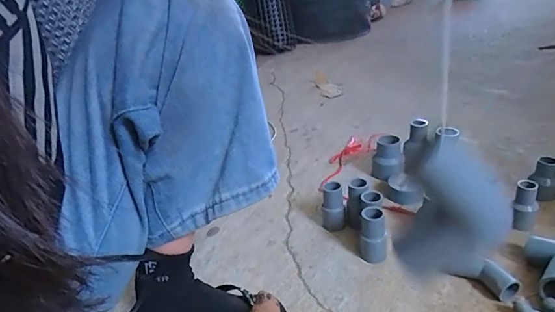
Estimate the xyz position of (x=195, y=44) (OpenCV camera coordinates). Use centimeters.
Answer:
(-6.9, -9.4, 32.6)

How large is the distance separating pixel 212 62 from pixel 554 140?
0.865m

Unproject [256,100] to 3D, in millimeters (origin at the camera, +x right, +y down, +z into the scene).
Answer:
(-21, -56, 387)

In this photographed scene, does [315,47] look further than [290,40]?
Yes

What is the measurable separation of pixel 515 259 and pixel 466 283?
0.094m

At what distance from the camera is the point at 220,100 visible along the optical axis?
0.381m

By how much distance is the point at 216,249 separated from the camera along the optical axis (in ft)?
2.177

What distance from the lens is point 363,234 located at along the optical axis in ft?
1.911

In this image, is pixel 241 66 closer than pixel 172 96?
No

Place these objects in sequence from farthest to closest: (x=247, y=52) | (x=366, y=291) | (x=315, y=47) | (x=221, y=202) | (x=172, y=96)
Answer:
(x=315, y=47) > (x=366, y=291) > (x=221, y=202) > (x=247, y=52) > (x=172, y=96)

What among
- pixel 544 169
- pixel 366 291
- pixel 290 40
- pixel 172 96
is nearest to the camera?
pixel 172 96

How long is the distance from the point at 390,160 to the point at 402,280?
26.8 cm

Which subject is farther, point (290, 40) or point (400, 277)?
point (290, 40)

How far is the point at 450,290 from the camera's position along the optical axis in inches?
20.91

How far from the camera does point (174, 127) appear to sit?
0.349m

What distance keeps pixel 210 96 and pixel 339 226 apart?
1.315ft

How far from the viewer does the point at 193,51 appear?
32.7 cm

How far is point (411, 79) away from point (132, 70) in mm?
1467

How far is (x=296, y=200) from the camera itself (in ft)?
2.508

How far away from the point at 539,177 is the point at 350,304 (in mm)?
414

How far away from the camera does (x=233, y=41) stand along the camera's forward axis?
0.354 meters

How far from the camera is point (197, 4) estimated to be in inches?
12.58

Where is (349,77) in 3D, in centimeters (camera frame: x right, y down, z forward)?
(32.6, -35.5, 173.3)
